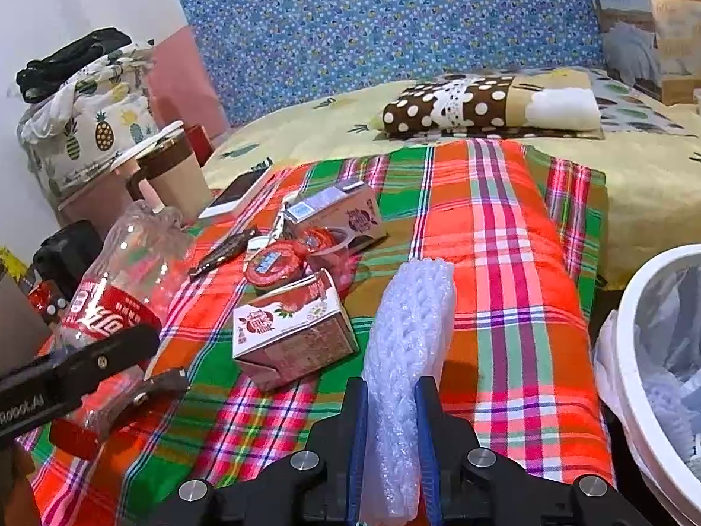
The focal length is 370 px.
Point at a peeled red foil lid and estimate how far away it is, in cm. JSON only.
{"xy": [276, 265], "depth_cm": 25.2}
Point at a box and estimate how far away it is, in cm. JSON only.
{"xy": [296, 329], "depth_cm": 20.2}
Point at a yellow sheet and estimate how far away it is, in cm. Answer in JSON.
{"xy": [691, 209], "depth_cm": 41.6}
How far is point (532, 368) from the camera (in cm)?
18.6
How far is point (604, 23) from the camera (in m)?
0.840
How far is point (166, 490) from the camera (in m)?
0.170
